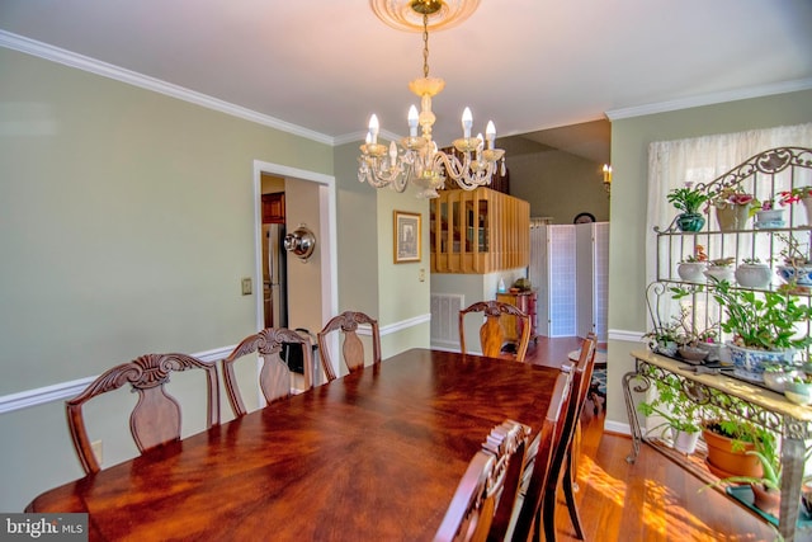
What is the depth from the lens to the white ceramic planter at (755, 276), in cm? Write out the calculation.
Edge pixels: (734, 276), (772, 276)
Actual span across the view ≈ 18.9 cm
Span in pixels = 772 - 734 = 38 px
Focal length ≈ 410 px
Depth = focal length · actual span / span in pixels = 410 · 18.9 / 38 = 203.9 cm
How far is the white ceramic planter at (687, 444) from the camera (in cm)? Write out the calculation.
Edge pixels: (673, 442), (697, 442)
Actual span across the view ≈ 14.8 cm
Span in pixels = 697 - 673 = 24 px
Depth = focal length · actual span / span in pixels = 410 · 14.8 / 24 = 252.8 cm
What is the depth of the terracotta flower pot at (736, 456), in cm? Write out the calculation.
Edge pixels: (702, 430), (762, 475)
Actual span across the view ≈ 38.8 cm
Span in pixels = √((762 - 702)² + (475 - 430)²) = 75 px
Depth = focal length · actual span / span in pixels = 410 · 38.8 / 75 = 212.1 cm
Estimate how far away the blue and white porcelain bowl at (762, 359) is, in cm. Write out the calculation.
Edge pixels: (727, 346), (797, 352)
Actual span across the view ≈ 34.9 cm
Span in pixels = √((797 - 727)² + (352 - 346)²) = 70 px
Depth = focal length · actual span / span in pixels = 410 · 34.9 / 70 = 204.4 cm
